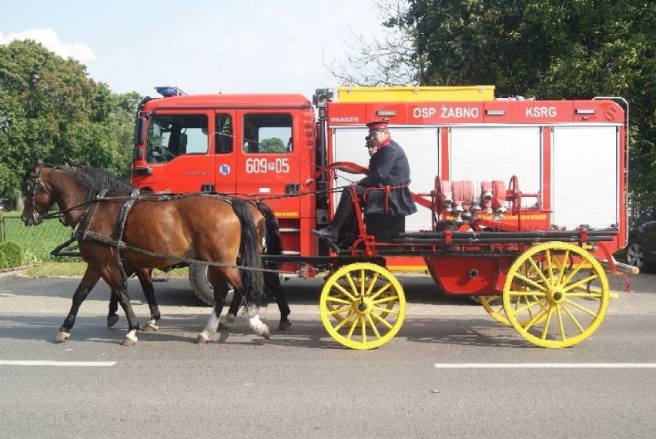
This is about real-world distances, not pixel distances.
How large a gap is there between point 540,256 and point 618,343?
49.0 inches

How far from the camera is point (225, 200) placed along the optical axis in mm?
7277

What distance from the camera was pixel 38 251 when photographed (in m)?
16.7

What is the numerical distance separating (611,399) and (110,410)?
12.3 ft

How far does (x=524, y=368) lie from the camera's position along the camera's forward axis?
6.02 metres

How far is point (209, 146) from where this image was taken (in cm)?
966

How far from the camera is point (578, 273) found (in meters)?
8.05

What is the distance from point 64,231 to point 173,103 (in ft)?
50.2

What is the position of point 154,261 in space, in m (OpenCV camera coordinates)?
(-1.89, 0.46, 7.32)

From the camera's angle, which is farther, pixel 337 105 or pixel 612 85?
pixel 612 85

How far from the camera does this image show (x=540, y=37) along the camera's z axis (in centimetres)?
1623

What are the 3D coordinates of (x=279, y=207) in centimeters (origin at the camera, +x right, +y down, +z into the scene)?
(-69, -17, 965)

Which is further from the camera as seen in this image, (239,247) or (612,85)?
(612,85)

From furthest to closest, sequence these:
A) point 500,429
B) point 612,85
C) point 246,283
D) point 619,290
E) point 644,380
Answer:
point 612,85
point 619,290
point 246,283
point 644,380
point 500,429

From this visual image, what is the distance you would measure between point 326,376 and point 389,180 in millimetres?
2168

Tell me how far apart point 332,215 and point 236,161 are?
5.15ft

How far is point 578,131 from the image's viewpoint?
31.8 feet

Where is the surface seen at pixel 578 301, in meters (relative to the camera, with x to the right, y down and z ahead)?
(3.72, 1.22, 9.97)

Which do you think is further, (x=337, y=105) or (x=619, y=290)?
(x=619, y=290)

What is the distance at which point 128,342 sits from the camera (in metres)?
7.04

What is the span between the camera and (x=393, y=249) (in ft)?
23.5

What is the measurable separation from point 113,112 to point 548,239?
5501 centimetres

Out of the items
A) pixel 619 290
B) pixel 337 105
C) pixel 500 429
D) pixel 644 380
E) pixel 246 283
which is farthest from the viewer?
pixel 619 290
